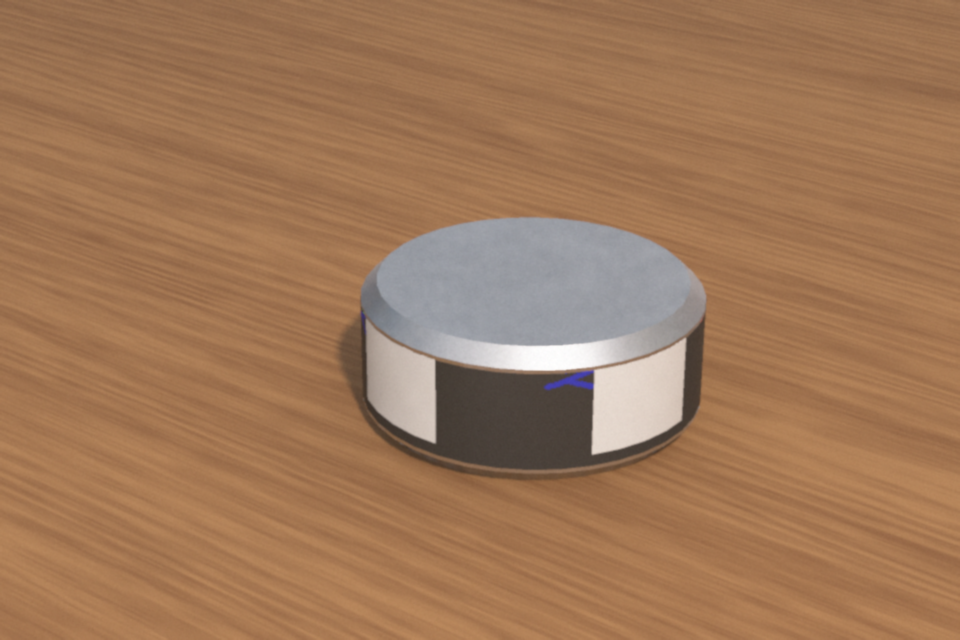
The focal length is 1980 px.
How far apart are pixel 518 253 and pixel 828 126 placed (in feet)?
0.74

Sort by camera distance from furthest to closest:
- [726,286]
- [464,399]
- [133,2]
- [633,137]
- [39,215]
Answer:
1. [133,2]
2. [633,137]
3. [39,215]
4. [726,286]
5. [464,399]

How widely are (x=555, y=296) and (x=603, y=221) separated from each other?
0.14m

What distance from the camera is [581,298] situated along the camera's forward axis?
476mm

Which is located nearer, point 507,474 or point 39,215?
point 507,474

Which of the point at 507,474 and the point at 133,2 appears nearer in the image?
the point at 507,474

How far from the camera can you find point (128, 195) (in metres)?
0.63

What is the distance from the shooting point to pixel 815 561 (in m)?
0.44

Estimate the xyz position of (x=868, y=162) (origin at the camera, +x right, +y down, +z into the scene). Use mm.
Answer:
(129, -52, 658)

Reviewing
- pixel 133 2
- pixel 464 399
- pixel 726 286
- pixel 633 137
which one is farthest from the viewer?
pixel 133 2

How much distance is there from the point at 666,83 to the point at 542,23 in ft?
0.28

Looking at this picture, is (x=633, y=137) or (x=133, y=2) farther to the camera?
(x=133, y=2)

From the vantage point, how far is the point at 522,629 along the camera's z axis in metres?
0.41

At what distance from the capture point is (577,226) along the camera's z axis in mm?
516

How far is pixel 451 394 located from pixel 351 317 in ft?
0.31

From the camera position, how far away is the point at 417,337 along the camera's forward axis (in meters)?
0.46

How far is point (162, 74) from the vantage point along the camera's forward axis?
0.74 meters

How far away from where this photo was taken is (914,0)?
829 millimetres

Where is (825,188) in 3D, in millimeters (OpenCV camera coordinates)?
(111, -42, 636)

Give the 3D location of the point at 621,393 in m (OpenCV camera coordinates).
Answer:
(0.033, 0.017, 0.458)

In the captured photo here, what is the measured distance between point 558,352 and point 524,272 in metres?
0.04

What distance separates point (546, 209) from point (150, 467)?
19.1 cm

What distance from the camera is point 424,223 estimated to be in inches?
23.96
